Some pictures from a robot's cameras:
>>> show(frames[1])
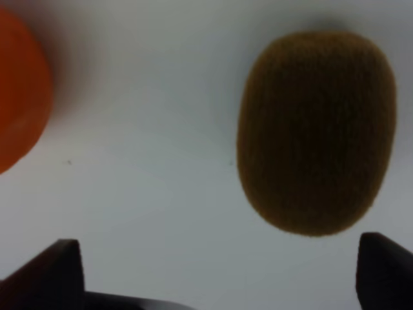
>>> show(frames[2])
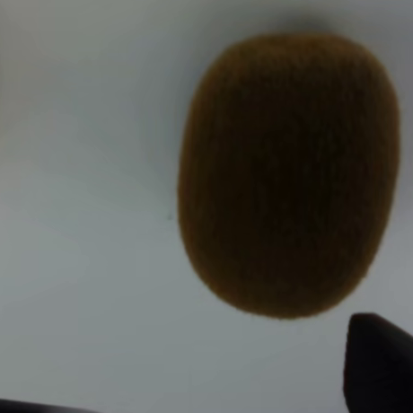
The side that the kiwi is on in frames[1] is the right.
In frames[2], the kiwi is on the right.
